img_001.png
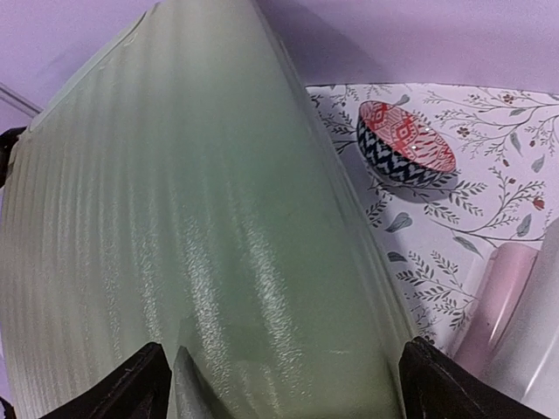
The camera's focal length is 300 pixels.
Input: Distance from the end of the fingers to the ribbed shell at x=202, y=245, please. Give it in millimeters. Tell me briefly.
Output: Around 52 mm, I'd say.
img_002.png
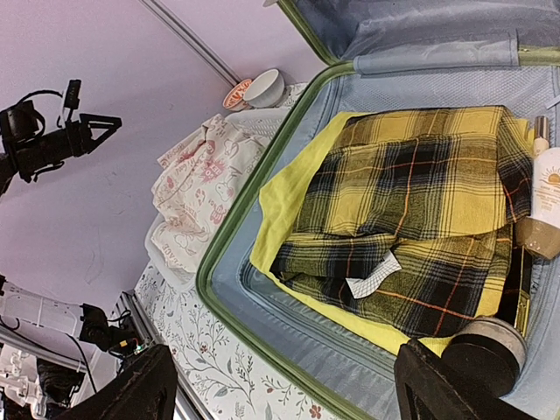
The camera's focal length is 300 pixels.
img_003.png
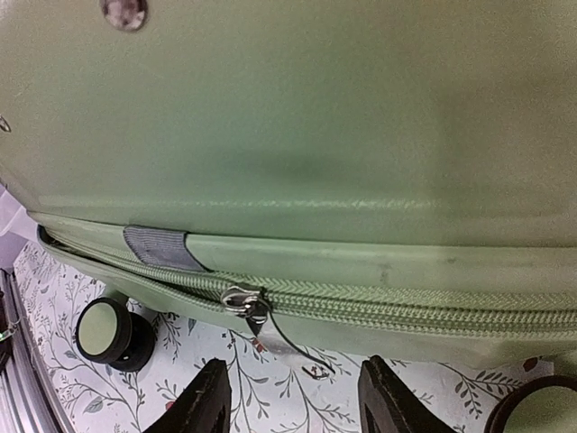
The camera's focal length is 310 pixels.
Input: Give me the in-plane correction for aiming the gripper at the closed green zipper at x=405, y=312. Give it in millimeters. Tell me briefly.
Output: I'd say 27 mm right and 36 mm up.
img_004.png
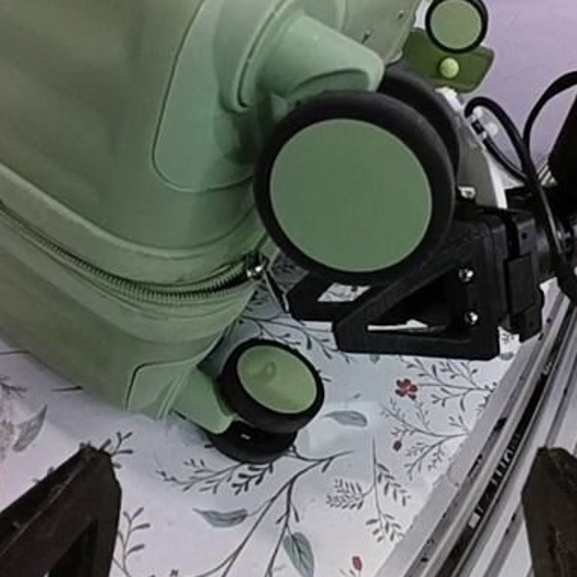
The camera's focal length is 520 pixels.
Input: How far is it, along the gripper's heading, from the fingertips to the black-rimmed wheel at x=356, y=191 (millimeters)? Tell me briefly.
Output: Close to 63 mm.
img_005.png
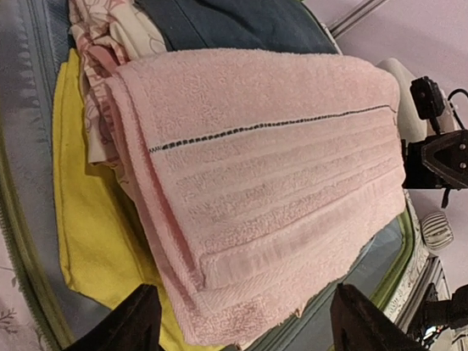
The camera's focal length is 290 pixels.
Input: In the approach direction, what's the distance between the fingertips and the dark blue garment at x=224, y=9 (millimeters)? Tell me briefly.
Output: Roughly 179 mm ahead of the tips.
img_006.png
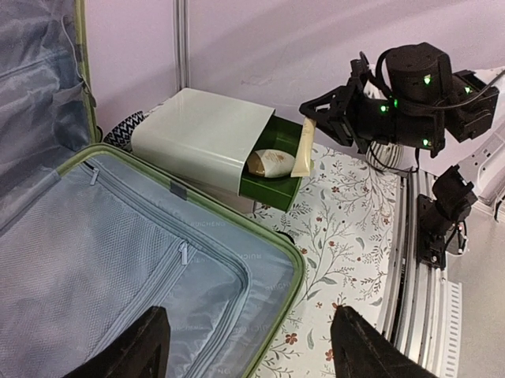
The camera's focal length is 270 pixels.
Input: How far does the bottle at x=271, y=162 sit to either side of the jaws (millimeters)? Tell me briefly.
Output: 33 mm right to line up with the bottle at x=271, y=162.
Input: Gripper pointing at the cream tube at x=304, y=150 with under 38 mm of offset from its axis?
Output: No
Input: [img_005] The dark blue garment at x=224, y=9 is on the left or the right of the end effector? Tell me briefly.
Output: left
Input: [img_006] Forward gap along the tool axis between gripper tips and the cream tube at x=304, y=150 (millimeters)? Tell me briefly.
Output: About 287 mm.
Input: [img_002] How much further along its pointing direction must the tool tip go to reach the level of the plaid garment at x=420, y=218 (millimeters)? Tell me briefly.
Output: Estimated 149 mm.
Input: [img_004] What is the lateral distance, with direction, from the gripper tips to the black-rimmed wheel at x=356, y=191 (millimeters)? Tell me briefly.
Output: It comes to 9 mm right.
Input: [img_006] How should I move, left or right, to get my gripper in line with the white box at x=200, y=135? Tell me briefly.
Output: Left!
